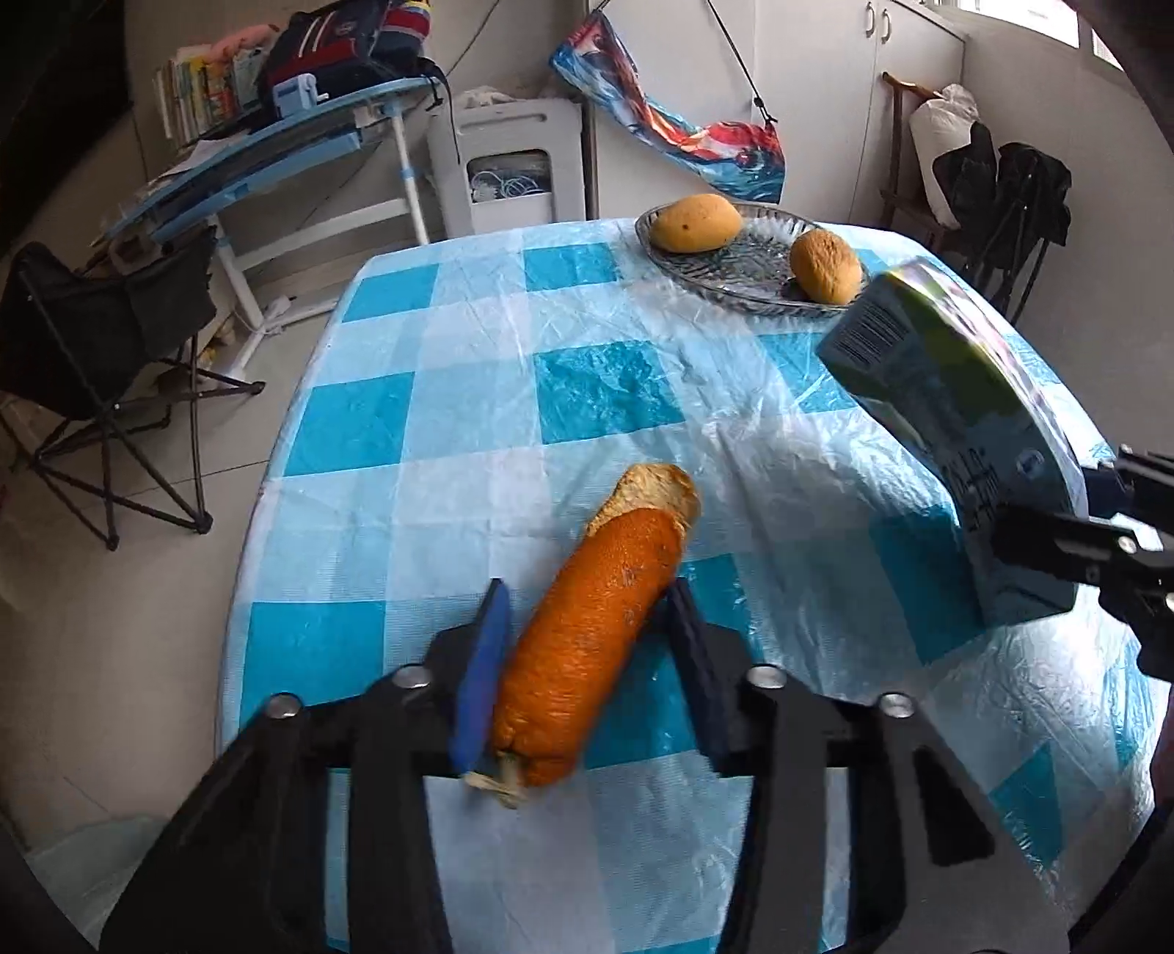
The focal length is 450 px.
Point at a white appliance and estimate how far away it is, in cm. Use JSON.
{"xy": [514, 169], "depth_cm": 88.0}
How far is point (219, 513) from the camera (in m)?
0.674
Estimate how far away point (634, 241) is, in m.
0.265
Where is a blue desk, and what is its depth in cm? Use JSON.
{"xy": [279, 147], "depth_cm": 55.3}
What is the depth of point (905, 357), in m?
0.100
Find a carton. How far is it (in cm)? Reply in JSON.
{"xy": [954, 412], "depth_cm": 9.3}
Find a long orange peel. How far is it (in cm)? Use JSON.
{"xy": [599, 632], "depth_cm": 10.3}
